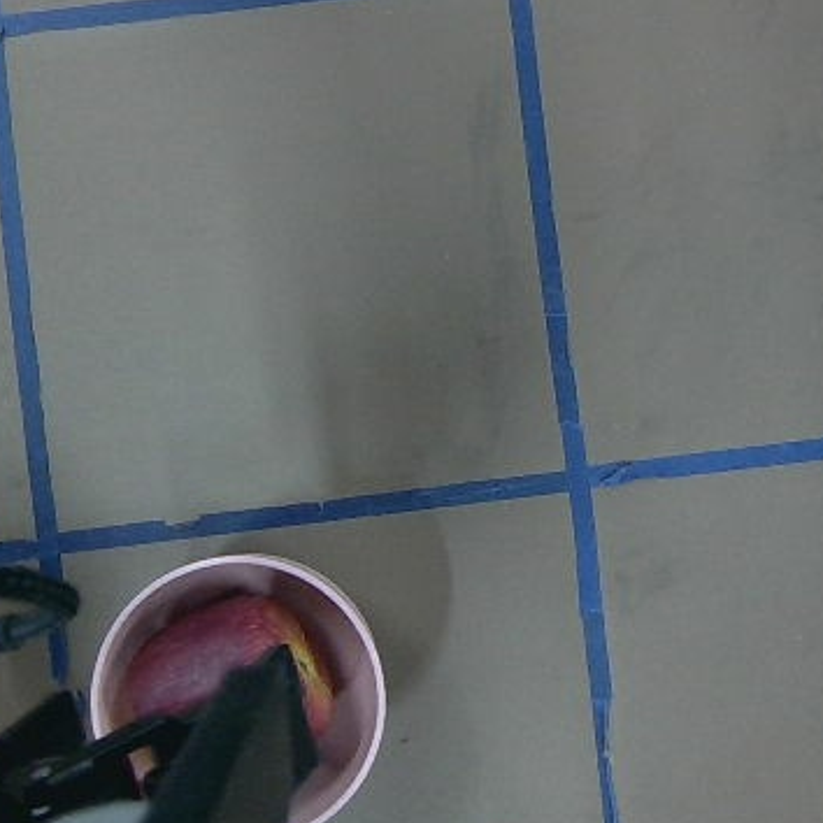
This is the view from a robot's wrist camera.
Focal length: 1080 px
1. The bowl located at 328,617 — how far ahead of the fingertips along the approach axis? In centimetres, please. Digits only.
30.4
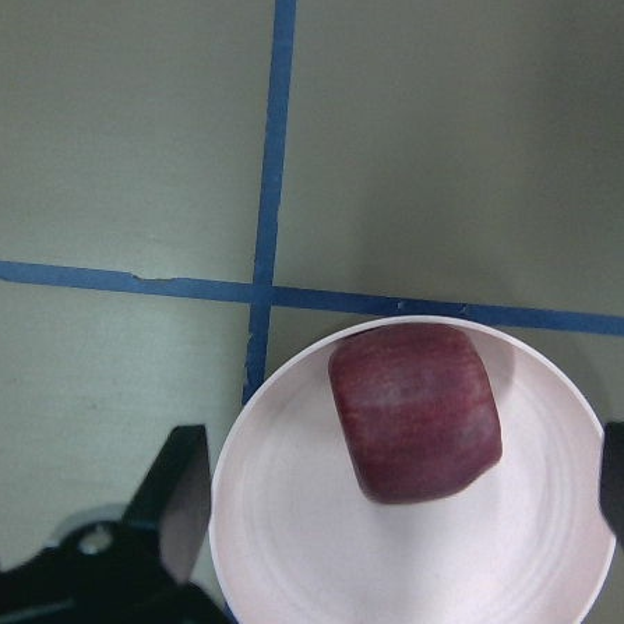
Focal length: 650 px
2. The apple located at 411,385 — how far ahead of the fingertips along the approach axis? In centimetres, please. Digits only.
9.6
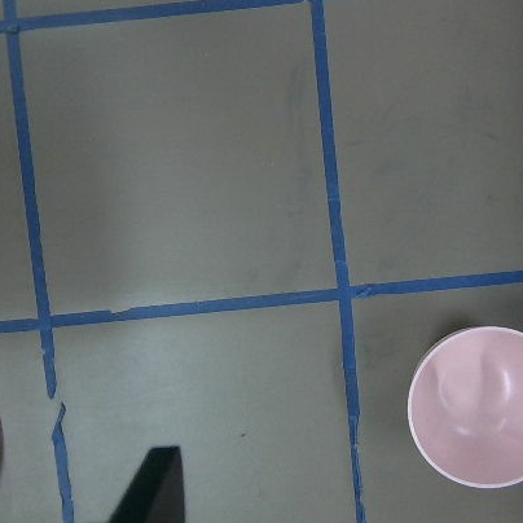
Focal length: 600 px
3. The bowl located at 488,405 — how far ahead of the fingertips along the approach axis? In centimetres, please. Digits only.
31.6
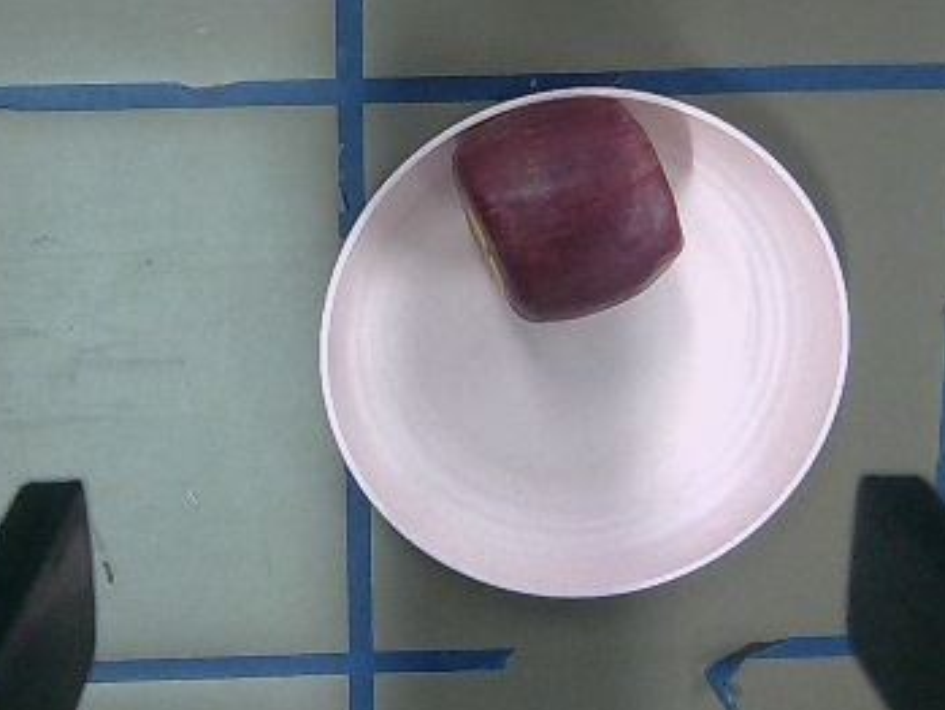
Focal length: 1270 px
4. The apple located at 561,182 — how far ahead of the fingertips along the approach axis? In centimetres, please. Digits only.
25.5
